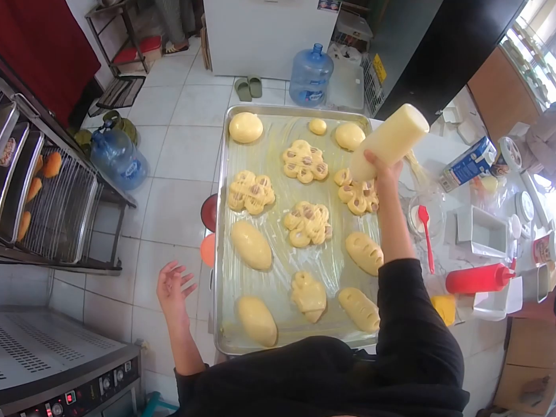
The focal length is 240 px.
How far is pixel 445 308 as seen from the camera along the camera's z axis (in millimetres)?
460

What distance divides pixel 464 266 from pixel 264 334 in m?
0.595

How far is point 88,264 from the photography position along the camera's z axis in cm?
84.8

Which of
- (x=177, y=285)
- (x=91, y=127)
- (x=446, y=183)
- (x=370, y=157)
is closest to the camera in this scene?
(x=177, y=285)

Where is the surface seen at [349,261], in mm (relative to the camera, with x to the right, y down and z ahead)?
(163, 121, 528)

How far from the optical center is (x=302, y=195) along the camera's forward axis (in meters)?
0.566

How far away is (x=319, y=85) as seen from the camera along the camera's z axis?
4.793ft

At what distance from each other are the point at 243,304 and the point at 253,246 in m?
0.126

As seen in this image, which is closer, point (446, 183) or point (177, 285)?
point (177, 285)

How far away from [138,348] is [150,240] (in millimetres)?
622

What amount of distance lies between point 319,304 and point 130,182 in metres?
1.256

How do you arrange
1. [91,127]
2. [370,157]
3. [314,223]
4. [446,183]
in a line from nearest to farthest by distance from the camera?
[370,157] < [314,223] < [446,183] < [91,127]

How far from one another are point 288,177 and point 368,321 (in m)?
0.378

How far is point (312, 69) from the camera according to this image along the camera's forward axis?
133.2 cm

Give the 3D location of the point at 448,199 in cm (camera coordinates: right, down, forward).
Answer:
(51.5, -2.5, 60.8)

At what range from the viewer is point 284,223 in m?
0.540

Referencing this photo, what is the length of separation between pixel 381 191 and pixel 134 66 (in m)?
2.123

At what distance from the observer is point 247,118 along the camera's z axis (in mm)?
573

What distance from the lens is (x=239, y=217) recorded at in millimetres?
539

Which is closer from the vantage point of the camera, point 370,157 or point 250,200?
point 370,157

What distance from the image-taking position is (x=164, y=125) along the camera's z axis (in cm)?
144.6

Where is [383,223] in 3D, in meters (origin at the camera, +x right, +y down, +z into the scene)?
(0.215, 0.031, 0.465)

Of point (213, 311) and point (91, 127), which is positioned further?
point (91, 127)
